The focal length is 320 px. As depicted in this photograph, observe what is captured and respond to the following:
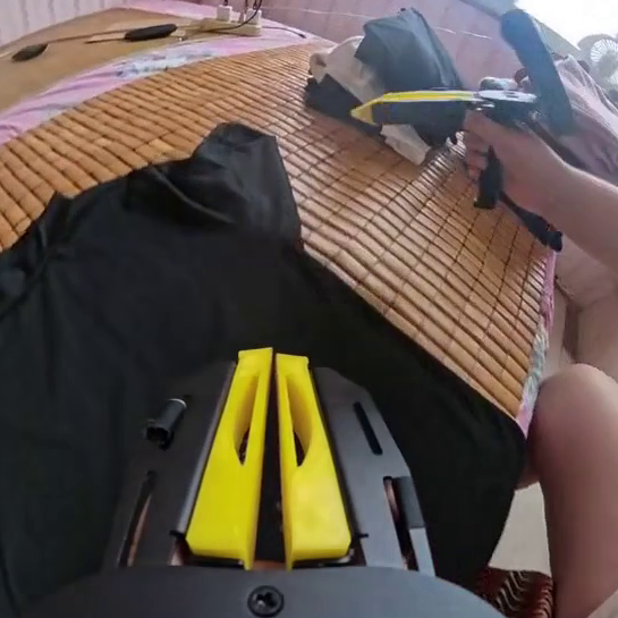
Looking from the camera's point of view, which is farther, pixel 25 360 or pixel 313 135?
pixel 313 135

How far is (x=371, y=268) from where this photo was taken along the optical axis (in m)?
0.410

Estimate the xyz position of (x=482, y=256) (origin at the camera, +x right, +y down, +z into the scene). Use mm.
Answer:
(294, -94, 503)

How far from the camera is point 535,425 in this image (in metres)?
0.375

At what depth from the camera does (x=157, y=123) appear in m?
0.479

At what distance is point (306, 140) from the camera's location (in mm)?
539

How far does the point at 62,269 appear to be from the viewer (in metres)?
0.298

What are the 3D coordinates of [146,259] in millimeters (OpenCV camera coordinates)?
(-182, -61, 334)

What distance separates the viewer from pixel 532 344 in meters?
0.437

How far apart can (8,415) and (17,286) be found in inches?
5.81

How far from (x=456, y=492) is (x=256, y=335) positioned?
0.908 ft

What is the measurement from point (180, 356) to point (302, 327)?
0.128 meters

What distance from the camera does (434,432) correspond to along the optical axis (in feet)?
1.042

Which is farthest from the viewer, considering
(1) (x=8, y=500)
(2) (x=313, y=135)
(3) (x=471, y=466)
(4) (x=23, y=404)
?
(2) (x=313, y=135)

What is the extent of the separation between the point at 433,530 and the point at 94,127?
0.773m

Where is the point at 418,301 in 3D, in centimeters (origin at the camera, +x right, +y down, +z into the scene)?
(14.2, -1.2, 40.3)

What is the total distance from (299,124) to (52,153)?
0.443 meters

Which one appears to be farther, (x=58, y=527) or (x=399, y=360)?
(x=399, y=360)

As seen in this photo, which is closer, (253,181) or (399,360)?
(399,360)

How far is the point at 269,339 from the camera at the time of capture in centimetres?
32.2

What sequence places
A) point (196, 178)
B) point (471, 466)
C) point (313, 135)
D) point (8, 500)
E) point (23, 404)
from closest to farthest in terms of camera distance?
point (8, 500), point (23, 404), point (471, 466), point (196, 178), point (313, 135)

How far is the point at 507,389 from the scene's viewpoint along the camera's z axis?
38.0cm

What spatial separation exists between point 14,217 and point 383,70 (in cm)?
66.0
